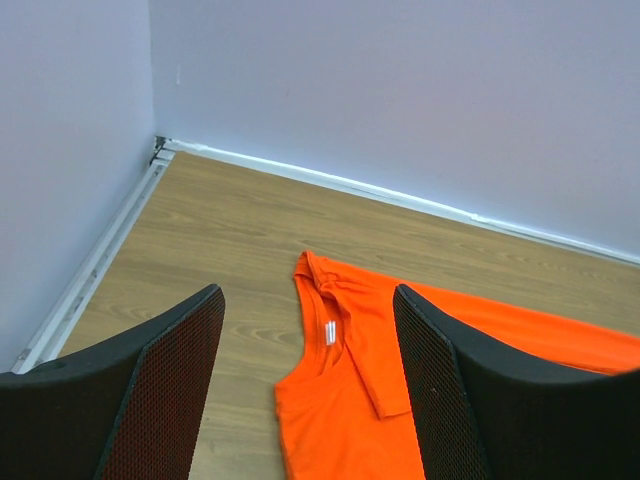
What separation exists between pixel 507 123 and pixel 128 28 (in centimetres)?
58.0

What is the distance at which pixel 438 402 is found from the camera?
93 mm

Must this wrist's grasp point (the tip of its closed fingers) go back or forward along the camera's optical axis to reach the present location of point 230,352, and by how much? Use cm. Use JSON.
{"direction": "forward", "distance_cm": 29.3}

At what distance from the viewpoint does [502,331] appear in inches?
22.15

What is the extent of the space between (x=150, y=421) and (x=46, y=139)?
1.315 ft

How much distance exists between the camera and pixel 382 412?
431mm

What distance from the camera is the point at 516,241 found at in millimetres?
742

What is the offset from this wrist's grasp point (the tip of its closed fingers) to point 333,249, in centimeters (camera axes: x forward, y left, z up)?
(44.7, -2.2, 1.0)

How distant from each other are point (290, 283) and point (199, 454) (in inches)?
9.16

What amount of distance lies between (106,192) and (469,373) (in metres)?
0.576

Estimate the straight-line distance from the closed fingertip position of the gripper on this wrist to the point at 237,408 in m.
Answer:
0.307

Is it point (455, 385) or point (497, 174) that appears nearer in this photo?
point (455, 385)

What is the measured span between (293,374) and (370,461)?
120 millimetres

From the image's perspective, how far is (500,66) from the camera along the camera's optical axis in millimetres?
579

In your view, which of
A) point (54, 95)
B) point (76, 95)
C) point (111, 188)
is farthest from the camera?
point (111, 188)

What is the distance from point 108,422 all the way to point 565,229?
35.55 inches

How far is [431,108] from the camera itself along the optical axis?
63.2cm

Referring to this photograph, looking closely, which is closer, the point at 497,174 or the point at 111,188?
the point at 111,188

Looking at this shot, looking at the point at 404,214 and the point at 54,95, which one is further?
the point at 404,214

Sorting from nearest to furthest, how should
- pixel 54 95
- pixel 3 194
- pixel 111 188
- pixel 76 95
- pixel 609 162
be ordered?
1. pixel 3 194
2. pixel 54 95
3. pixel 76 95
4. pixel 111 188
5. pixel 609 162

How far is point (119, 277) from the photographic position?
469 millimetres

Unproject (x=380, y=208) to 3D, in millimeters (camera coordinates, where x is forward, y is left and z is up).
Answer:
(698, -102, 66)

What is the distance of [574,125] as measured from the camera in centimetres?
63.7

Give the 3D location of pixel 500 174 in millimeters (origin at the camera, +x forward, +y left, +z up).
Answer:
(712, -325, 130)

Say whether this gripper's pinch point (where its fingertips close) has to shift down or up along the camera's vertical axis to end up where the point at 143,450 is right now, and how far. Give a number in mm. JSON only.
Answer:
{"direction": "down", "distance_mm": 28}

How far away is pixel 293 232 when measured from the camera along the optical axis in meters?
0.600

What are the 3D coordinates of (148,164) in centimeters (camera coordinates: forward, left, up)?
(68.3, 30.6, 14.2)
